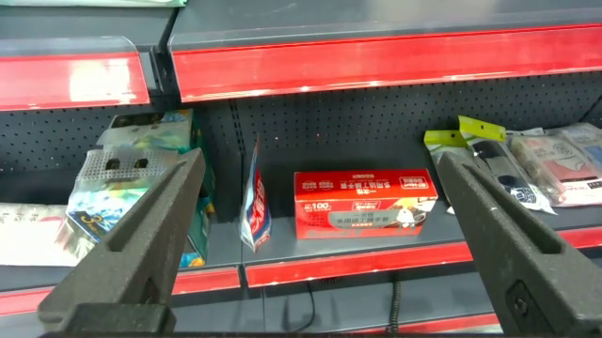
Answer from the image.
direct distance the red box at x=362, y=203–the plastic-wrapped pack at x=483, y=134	40.3 cm.
